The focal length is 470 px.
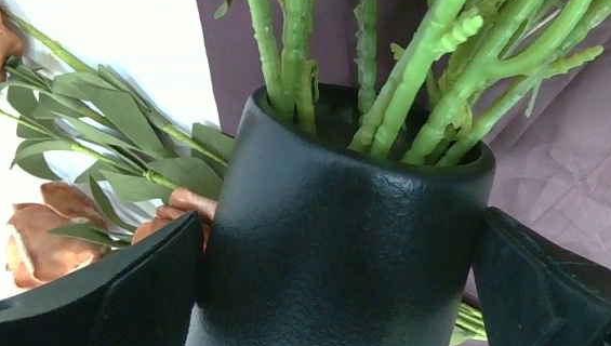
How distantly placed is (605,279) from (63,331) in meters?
0.09

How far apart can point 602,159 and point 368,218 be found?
0.11 metres

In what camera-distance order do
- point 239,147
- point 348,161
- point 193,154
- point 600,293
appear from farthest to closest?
point 193,154 > point 239,147 > point 348,161 > point 600,293

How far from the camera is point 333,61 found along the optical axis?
173 mm

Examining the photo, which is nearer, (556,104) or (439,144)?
(439,144)

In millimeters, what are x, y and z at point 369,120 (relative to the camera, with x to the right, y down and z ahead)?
(15, -12, 109)

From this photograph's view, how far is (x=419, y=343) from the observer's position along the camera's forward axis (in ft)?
0.38

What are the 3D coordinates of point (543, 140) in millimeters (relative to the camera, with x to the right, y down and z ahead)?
(86, -12, 162)

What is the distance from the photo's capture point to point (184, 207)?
19.5cm

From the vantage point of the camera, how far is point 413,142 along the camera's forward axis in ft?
0.38

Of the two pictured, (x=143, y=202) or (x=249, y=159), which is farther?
(x=143, y=202)

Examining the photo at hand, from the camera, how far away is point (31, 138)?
0.740 ft

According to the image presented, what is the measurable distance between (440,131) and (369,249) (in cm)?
3.4

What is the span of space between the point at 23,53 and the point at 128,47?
51 millimetres

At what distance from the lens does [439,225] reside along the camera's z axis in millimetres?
108

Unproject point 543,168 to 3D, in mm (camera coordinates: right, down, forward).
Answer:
(88, -2, 165)

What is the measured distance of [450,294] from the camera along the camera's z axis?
119mm

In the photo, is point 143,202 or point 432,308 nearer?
point 432,308

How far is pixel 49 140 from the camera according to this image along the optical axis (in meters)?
0.22

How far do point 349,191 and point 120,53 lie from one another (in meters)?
0.14

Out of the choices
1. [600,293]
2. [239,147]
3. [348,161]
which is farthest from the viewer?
[239,147]

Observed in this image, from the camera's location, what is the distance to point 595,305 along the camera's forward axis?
0.235 feet

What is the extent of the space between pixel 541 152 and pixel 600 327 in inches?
4.20
